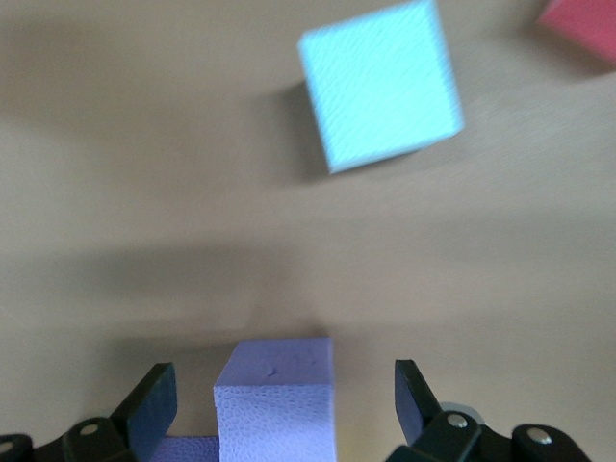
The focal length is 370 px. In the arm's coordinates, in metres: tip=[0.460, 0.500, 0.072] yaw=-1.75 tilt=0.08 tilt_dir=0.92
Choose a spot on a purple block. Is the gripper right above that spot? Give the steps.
Purple block: at (276, 399)
Where the gripper would land: (300, 316)
Gap right in the picture ≈ -0.007 m
Gap up in the picture ≈ -0.024 m
Picture right, in the arm's axes = (cos(yaw), sin(yaw)) = (cos(-1.75), sin(-1.75)) = (-0.178, -0.984)
Picture up, in the arm's axes = (-sin(yaw), cos(yaw)) = (0.984, -0.178)
Move = gap right × picture right + gap up × picture up = -0.007 × (-0.178, -0.984) + (-0.024) × (0.984, -0.178) = (-0.022, 0.011) m
Goal = tip + move = (0.460, 0.500) + (-0.022, 0.011) = (0.438, 0.511) m
Length of the move = √((-0.022)² + 0.011²) = 0.025 m
Lined up (within 0.02 m)? 0.025 ≥ 0.02, so no
